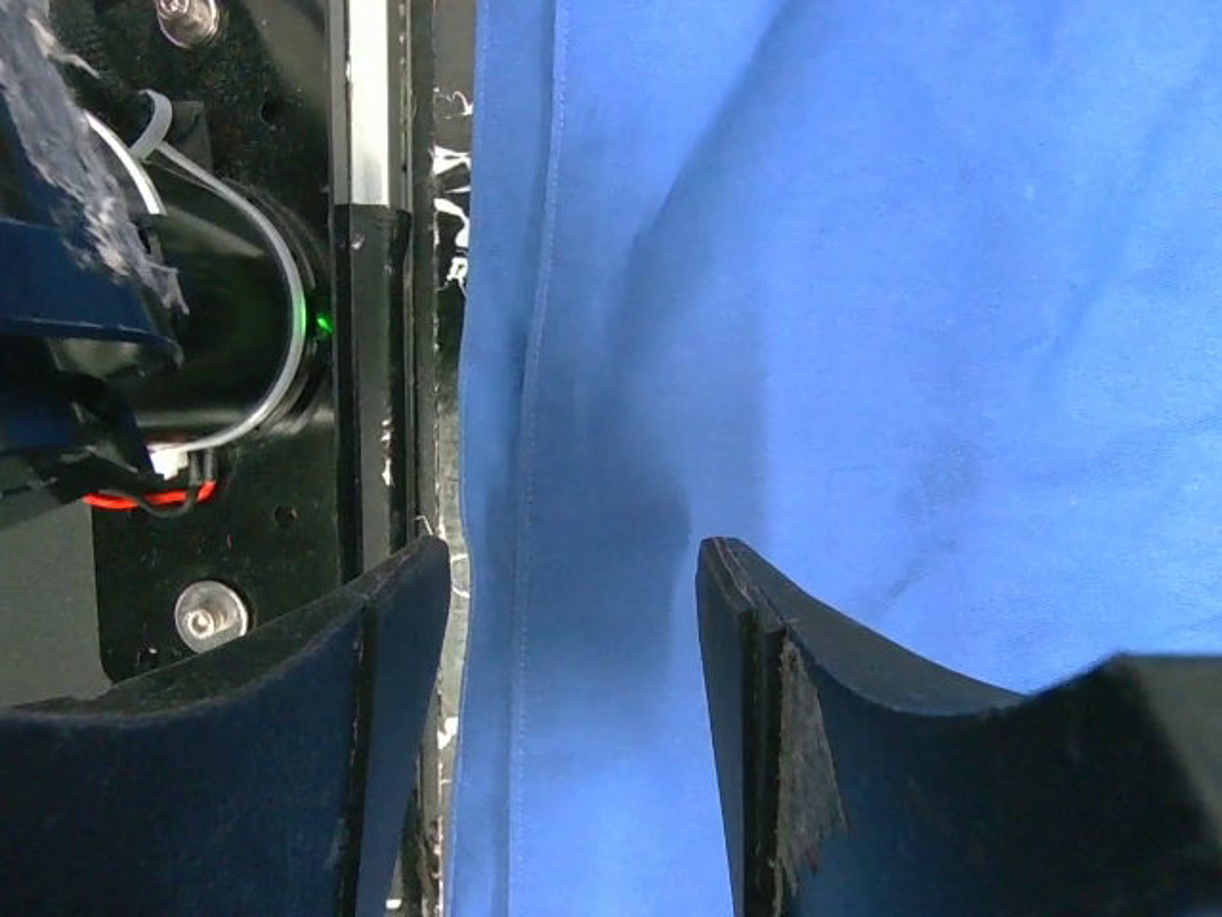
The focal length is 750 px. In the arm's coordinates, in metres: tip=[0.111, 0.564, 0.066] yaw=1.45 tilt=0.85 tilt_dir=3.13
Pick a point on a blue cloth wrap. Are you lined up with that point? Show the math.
Blue cloth wrap: pixel (860, 287)
Spot straight below the gripper: (590, 530)
Gap right in the image ≈ 0.062 m
Gap up in the image ≈ 0.056 m
Image right, in the arm's axes = (cos(yaw), sin(yaw)) = (cos(1.45), sin(1.45)) = (0.121, 0.993)
Image up, in the arm's axes = (-sin(yaw), cos(yaw)) = (-0.993, 0.121)
Move = gap right · image right + gap up · image up = 0.062 · (0.121, 0.993) + 0.056 · (-0.993, 0.121) = (-0.048, 0.068) m
Goal = tip + move = (0.111, 0.564) + (-0.048, 0.068) = (0.063, 0.632) m
Distance to move = √((-0.048)² + 0.068²) = 0.083 m
Lined up (within 0.02 m)? 0.083 ≥ 0.02, so no
